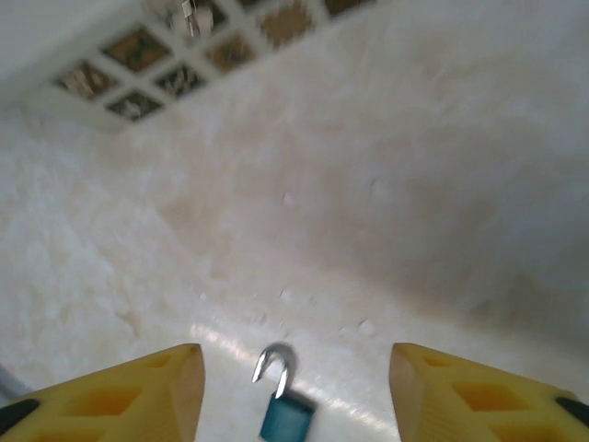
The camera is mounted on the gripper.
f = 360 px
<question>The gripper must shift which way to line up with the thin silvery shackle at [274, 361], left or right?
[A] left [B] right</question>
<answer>[A]</answer>
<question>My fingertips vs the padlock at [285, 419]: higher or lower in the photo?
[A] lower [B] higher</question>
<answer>[B]</answer>
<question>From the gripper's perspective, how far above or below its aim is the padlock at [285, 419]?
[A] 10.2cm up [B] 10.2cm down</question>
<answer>[B]</answer>
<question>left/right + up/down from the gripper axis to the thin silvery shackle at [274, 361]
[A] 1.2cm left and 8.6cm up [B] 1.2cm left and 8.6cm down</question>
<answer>[B]</answer>
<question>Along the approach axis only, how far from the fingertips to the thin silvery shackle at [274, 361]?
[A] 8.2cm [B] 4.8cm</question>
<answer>[A]</answer>
